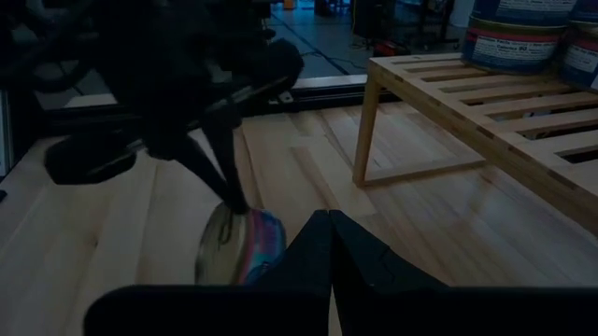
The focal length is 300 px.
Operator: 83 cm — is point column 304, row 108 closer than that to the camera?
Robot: Yep
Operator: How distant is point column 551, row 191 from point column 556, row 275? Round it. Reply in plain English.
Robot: About 21 cm.
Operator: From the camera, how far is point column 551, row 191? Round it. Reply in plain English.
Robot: Its depth is about 16 cm.
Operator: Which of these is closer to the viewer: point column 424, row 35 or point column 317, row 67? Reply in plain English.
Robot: Point column 317, row 67, it seems.
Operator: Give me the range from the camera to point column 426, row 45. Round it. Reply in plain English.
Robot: The depth is 364 cm.
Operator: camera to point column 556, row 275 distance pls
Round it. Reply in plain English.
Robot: About 30 cm from the camera.
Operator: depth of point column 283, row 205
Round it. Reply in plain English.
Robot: Roughly 38 cm from the viewpoint.
